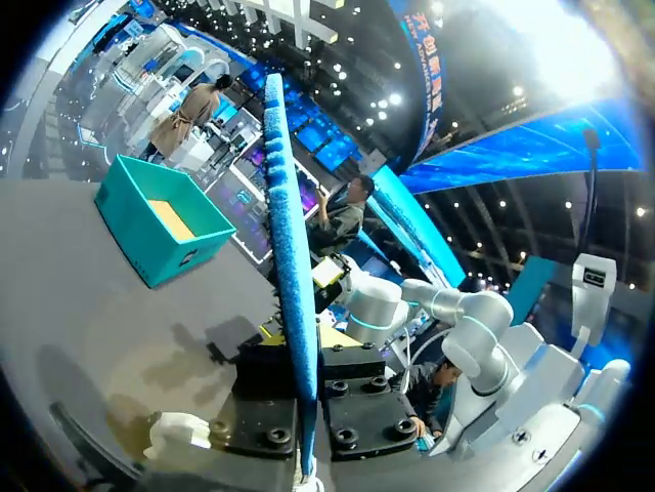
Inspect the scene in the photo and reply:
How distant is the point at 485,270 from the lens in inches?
216.92

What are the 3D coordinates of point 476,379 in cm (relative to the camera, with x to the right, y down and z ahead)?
(39.4, 34.0, 36.1)

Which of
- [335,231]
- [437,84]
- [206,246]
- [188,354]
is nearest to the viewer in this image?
[188,354]

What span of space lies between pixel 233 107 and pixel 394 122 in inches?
174.64

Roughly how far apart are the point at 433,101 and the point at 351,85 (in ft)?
7.580

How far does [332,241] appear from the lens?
178.1 cm

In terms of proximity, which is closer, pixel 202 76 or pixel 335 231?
pixel 335 231

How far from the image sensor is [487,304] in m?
0.367

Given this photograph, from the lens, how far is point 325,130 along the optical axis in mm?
5567

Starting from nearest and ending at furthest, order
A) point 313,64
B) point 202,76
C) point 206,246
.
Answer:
point 206,246, point 202,76, point 313,64

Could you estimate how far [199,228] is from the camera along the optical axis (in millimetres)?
680

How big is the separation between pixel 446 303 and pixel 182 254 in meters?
0.677

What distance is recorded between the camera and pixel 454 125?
3295 mm

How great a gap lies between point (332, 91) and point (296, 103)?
1.107 m

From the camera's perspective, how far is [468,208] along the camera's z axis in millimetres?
4542

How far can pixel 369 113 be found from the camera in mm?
4760

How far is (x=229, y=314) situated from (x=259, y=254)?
417.6 cm

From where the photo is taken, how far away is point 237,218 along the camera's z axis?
465.0 cm

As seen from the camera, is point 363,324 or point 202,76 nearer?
point 363,324

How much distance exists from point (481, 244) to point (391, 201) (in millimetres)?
4547

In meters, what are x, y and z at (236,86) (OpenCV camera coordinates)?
(-2.505, -4.735, 4.825)

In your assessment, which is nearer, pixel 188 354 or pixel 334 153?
pixel 188 354

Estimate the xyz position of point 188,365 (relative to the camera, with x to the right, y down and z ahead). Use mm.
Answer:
(-246, 223, 303)
